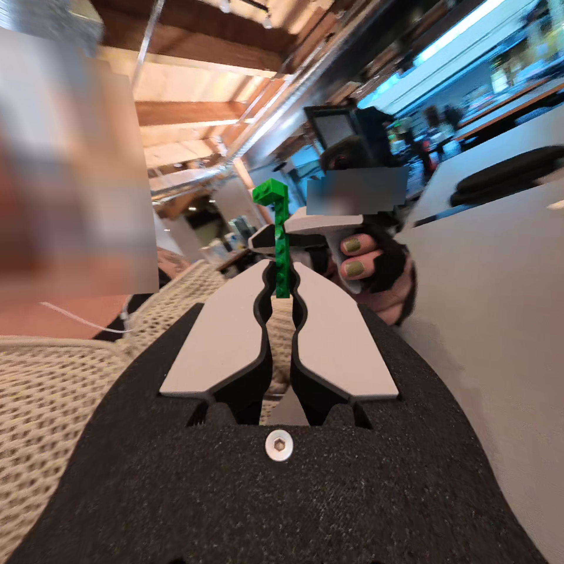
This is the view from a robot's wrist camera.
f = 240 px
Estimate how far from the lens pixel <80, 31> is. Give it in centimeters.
153.9
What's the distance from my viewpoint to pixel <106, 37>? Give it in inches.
87.3
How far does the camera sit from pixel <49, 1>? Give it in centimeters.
134.2
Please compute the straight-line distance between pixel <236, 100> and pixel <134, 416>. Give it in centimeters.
603.7
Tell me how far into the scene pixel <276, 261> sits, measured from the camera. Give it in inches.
5.2
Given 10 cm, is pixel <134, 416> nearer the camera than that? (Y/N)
Y
